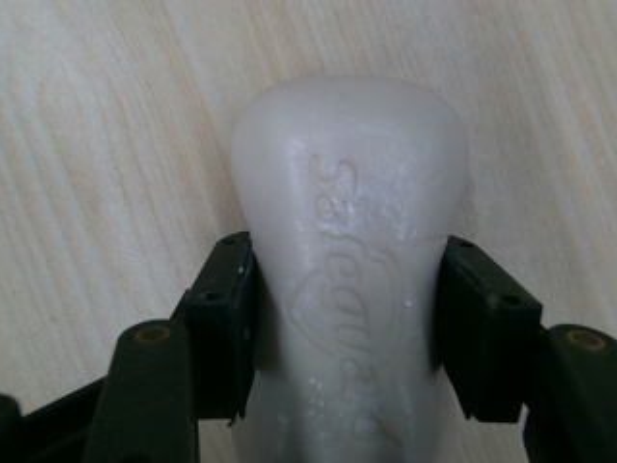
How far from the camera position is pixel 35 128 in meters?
0.104

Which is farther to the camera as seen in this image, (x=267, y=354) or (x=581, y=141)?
(x=581, y=141)

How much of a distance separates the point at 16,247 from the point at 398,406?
0.101m

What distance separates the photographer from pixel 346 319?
0.226ft

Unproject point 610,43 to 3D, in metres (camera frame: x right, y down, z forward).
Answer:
(0.083, -0.051, 0.116)

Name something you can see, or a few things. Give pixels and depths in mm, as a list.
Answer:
- white soap bar (346,261): 69 mm

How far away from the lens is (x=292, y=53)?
0.108m

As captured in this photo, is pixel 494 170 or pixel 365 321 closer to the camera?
pixel 365 321

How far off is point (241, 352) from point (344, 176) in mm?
35

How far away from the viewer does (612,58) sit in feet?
0.381

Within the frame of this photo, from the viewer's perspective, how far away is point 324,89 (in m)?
0.075

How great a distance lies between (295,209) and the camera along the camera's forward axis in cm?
7.0

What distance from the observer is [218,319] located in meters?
0.067

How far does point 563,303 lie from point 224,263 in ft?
0.327

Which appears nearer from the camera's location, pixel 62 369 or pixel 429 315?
pixel 429 315

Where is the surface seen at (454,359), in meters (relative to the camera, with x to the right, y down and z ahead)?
(0.027, 0.023, 0.077)

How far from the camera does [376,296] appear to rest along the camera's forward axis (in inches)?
2.72
